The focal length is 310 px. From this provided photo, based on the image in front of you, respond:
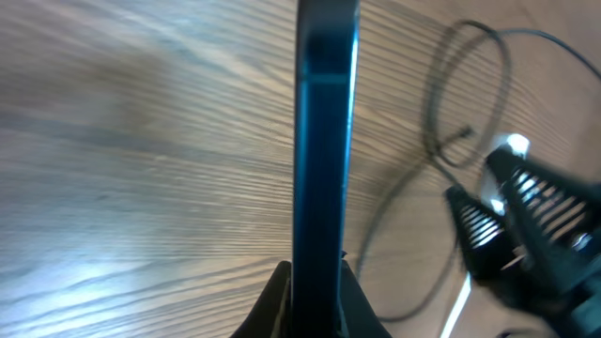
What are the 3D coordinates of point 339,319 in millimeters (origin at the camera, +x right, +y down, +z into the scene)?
(8, 32, 65)

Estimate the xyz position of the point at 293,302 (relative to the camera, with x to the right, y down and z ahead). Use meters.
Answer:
(-0.002, 0.028, 0.063)

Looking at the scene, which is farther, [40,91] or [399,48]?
[399,48]

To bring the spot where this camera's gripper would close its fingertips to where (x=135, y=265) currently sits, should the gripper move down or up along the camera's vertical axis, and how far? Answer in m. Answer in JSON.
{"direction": "down", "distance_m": 0.036}

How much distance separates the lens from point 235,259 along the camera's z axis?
10.58 inches

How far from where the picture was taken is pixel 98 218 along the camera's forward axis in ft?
0.654

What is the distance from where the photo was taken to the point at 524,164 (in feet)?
0.615

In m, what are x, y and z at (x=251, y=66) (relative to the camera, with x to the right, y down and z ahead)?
(-0.038, -0.078, 0.229)

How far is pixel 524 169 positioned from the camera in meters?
0.187

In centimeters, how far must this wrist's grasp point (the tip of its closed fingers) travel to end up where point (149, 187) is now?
15.9

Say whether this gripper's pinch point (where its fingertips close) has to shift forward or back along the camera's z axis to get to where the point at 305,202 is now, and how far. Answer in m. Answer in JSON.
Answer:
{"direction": "back", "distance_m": 0.038}

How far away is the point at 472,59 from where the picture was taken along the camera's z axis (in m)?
0.386

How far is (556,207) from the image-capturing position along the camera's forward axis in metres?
0.176

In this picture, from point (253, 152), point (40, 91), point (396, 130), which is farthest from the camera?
point (396, 130)

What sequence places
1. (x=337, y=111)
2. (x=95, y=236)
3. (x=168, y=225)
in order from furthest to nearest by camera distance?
(x=168, y=225), (x=95, y=236), (x=337, y=111)

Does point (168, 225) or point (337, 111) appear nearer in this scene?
point (337, 111)

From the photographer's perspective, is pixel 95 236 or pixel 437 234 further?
pixel 437 234

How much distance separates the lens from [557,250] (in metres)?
0.167

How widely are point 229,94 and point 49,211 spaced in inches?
5.34

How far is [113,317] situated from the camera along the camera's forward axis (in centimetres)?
22.3

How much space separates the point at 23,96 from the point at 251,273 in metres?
0.208

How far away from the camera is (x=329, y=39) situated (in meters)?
0.049

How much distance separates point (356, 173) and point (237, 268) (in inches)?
6.01

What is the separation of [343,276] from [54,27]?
0.196 m

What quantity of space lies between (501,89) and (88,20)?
502 millimetres

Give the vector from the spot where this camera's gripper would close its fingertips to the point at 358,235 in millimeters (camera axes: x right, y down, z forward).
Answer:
(67, 42, 259)
